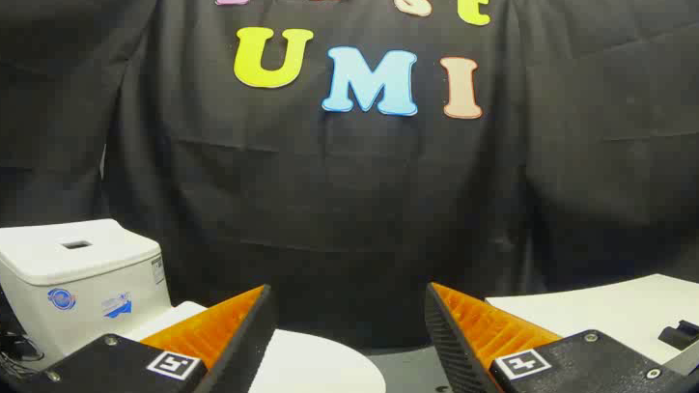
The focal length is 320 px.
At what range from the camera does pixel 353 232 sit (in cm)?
116.8

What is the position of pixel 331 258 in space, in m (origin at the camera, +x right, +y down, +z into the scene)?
(-0.067, 0.268, 1.172)

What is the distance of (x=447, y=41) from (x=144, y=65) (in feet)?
4.343

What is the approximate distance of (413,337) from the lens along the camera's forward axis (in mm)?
1244

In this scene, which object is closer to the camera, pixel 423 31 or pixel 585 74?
pixel 585 74

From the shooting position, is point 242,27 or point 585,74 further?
point 242,27

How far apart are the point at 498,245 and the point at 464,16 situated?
1153mm

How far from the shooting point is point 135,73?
1038 millimetres

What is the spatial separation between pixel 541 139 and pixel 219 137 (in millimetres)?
1258

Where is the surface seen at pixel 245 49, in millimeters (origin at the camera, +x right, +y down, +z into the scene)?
(-425, -663, 1094)

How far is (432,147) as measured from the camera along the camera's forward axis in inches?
45.68

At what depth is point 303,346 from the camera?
55.2cm

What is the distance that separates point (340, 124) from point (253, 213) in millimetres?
500

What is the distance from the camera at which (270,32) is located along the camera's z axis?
42.81 inches

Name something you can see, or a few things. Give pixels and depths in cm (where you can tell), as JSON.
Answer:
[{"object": "tank", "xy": [75, 279]}, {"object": "closed toilet lid", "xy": [312, 385], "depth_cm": 42.7}]

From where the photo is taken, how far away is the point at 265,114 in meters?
1.117

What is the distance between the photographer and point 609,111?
79.1 centimetres
